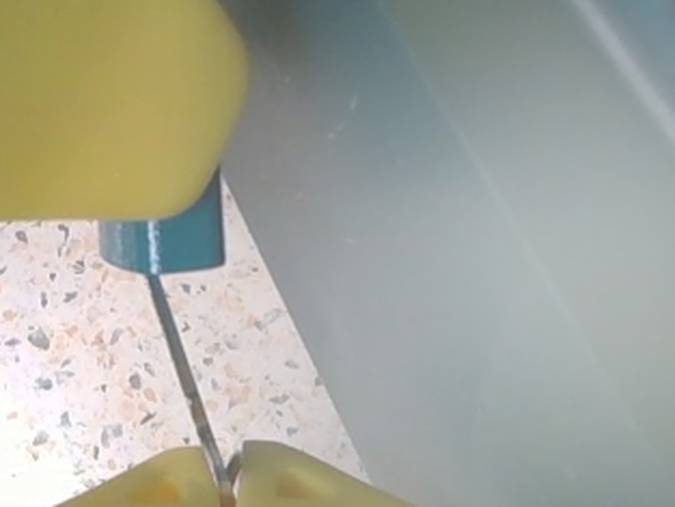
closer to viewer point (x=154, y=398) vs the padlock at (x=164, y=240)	the padlock at (x=164, y=240)
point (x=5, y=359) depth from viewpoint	155 mm
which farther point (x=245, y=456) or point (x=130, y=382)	point (x=130, y=382)
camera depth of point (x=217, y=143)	69 mm
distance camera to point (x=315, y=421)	148 mm
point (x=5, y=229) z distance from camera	160 mm
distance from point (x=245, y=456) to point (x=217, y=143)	36 mm
